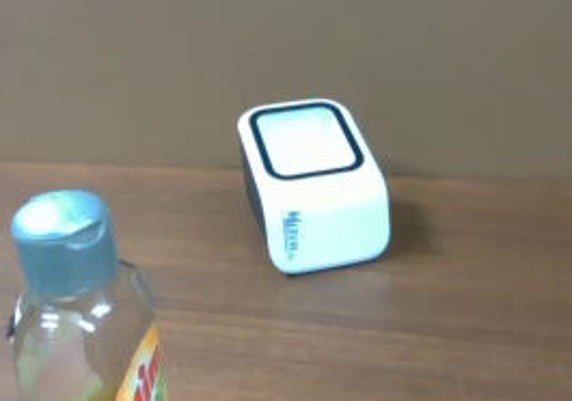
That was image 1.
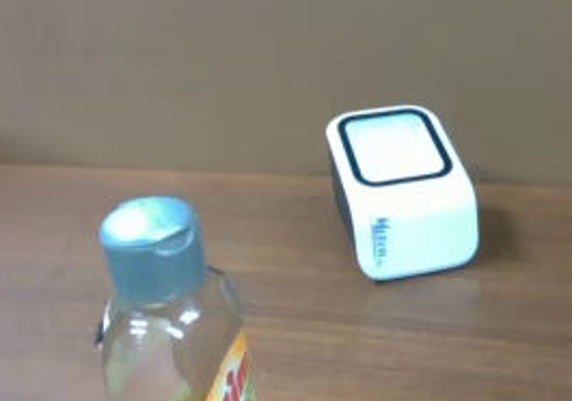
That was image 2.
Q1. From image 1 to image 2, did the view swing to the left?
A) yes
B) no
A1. A)

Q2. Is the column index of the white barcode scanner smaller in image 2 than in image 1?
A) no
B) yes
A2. A)

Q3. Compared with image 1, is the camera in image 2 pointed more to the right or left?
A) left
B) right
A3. A)

